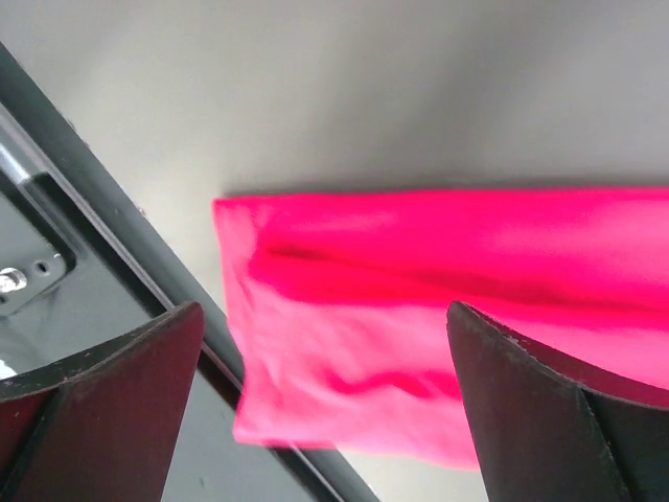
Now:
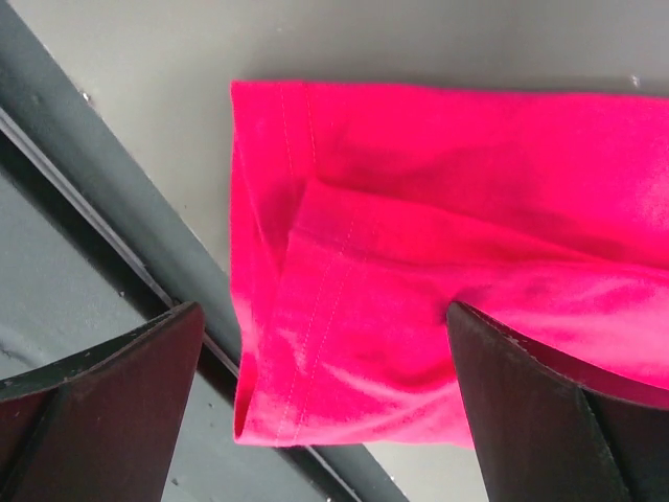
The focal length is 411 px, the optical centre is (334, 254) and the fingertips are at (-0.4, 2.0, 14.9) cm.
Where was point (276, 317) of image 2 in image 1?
[255, 343]
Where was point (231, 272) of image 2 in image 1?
[228, 313]
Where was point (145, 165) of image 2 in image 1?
[175, 249]
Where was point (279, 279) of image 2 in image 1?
[254, 316]
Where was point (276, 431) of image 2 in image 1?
[258, 425]
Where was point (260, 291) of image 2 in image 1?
[245, 326]
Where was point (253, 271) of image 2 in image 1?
[240, 312]
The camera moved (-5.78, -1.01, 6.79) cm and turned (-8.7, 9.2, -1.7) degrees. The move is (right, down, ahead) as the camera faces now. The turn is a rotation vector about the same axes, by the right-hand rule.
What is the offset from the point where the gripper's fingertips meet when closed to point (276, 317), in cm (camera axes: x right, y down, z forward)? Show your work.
Match in image 1: (255, 343)
Lens distortion: small
With the camera's turn undone = (255, 343) rotated by (8.7, -9.2, 1.7) degrees = (184, 278)
Parallax in x = 184 - 276 = -92 px
Pixels from centre = 184 - 334 = -150 px
Depth = (focal length · move right - pixels from centre · move ahead) / parallax = (411 · (-5.78) - (-150) · 6.79) / (-92) = (-2375.58 - (-1018.5)) / (-92) = -1357.08 / (-92) = 14.8 cm
Right of the camera = (x - centre x) · depth / focal length = (276 - 334) · 14.8 / 411 = -2.1 cm
Down from the camera = (y - centre y) · depth / focal length = (317 - 254) · 14.8 / 411 = 2.3 cm
From the fingertips = (right, down, depth) - fingertips = (-2.1, 2.3, 14.8) - (-0.4, 2.0, 14.9) = (-1.7, 0.3, -0.1) cm
Between the fingers? yes
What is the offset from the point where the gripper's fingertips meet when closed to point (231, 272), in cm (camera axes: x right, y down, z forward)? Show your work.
Match in image 1: (228, 313)
Lens distortion: small
With the camera's turn undone = (228, 313) rotated by (8.7, -9.2, 1.7) degrees = (154, 247)
Parallax in x = 154 - 231 = -77 px
Pixels from centre = 154 - 334 = -180 px
Depth = (focal length · move right - pixels from centre · move ahead) / parallax = (411 · (-5.78) - (-180) · 6.79) / (-77) = (-2375.58 - (-1222.2)) / (-77) = -1153.38 / (-77) = 15.0 cm
Right of the camera = (x - centre x) · depth / focal length = (231 - 334) · 15.0 / 411 = -3.8 cm
Down from the camera = (y - centre y) · depth / focal length = (272 - 254) · 15.0 / 411 = 0.7 cm
From the fingertips = (right, down, depth) - fingertips = (-3.8, 0.7, 15.0) - (-0.4, 2.0, 14.9) = (-3.4, -1.3, 0.1) cm
Between the fingers? maybe
